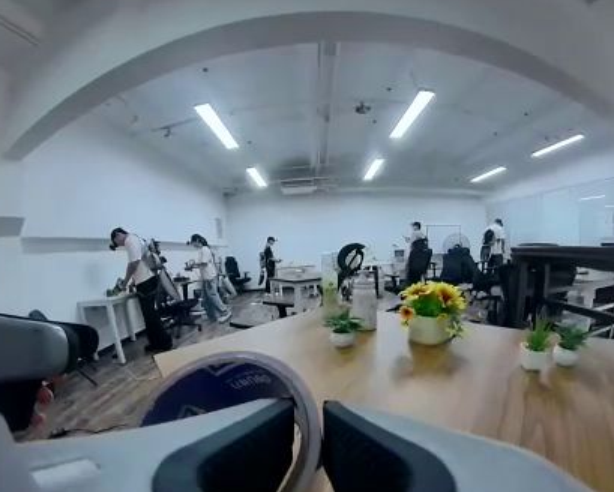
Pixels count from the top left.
Which is farther out, the tape seen at [228, 371] or point [449, 377]? Tell me briefly.
Answer:
Point [449, 377] sits farther back.
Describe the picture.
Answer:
A gripper holds a roll of tape near a wooden table with potted plants, while several people stand around tables in a white-walled room behind it.
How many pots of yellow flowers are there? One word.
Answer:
One
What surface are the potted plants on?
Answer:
A light wooden table
